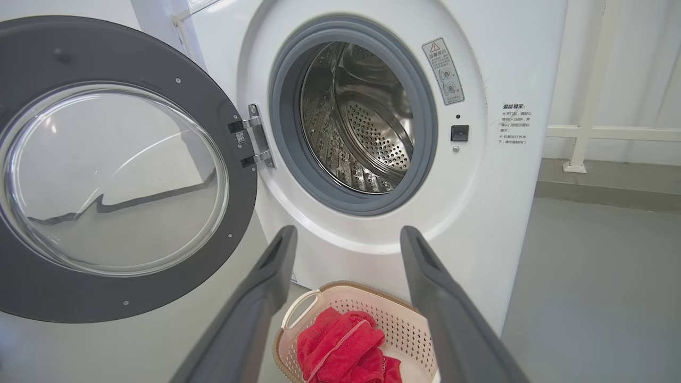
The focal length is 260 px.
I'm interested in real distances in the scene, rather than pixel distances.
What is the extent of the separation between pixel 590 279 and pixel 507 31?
0.69 meters

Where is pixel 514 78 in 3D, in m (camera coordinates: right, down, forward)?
(0.183, -0.120, 0.269)

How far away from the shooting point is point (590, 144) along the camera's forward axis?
37.17 inches

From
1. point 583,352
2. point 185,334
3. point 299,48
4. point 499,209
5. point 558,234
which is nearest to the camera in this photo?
point 499,209

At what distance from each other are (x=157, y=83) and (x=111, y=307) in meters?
0.38

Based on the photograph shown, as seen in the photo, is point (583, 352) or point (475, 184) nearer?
point (475, 184)

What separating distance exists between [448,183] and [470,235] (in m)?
0.08

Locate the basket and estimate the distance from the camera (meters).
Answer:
[365,291], 0.534 meters

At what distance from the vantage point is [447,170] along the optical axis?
0.37m

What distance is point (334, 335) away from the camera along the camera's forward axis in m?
0.43

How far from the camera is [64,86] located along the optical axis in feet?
1.08

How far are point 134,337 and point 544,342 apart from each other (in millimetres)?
971

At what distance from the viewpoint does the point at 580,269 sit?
65.3 cm

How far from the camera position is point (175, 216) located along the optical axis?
461 millimetres

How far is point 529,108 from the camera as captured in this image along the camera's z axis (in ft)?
0.90

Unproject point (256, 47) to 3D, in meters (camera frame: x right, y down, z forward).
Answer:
(-0.146, -0.252, 0.445)

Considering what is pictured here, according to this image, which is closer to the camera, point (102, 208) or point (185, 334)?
point (102, 208)

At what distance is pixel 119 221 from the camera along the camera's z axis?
15.92 inches

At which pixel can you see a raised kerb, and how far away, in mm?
(612, 183), 847 mm
